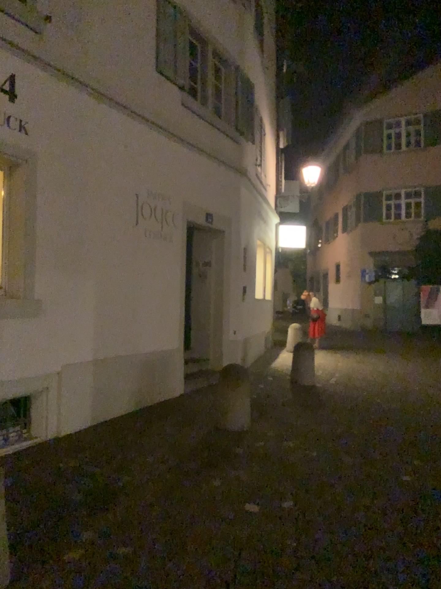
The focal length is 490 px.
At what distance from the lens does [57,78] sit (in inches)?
182

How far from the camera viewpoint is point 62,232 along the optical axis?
15.6 ft

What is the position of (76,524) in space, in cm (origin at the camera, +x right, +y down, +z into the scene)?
(-90, 148, 306)

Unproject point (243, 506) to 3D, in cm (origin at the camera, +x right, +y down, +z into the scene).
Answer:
(17, 151, 338)

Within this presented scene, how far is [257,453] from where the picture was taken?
4.44 m

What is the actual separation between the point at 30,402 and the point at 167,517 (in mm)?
2014

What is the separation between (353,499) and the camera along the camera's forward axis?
3605 millimetres

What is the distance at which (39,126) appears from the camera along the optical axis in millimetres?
4469

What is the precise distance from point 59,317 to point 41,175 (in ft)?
4.45

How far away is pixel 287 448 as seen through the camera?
15.1 feet

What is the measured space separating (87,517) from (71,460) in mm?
1077

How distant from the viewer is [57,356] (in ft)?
15.4

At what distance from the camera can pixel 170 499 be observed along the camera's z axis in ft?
11.3

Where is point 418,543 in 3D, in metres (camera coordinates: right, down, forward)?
(1.24, 1.59, 3.04)

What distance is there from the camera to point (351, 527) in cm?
320
